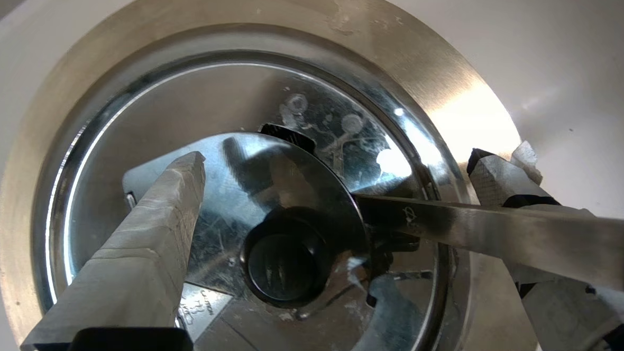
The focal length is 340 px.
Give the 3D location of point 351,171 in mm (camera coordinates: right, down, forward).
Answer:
(19, -2, 162)

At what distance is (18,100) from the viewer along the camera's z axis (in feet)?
0.65

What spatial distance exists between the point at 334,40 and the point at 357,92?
27 millimetres

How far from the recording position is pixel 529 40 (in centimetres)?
15.4

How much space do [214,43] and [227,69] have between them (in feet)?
0.04

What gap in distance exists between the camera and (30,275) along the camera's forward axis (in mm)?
189

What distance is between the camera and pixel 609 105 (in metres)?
0.15

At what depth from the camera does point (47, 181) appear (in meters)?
0.19

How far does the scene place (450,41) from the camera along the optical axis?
0.16 metres

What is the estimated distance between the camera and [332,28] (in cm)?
16.1

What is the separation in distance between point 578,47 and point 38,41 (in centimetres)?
28.0

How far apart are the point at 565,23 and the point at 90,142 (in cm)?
24.1

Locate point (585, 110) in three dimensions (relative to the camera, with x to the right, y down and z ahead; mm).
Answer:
(124, -29, 153)

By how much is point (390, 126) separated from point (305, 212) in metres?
0.06

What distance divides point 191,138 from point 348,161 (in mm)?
83

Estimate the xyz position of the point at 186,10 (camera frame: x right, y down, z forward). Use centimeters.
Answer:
(-6.3, -8.2, 17.0)

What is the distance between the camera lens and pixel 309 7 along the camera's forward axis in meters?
0.16

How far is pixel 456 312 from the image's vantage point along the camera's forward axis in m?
0.15
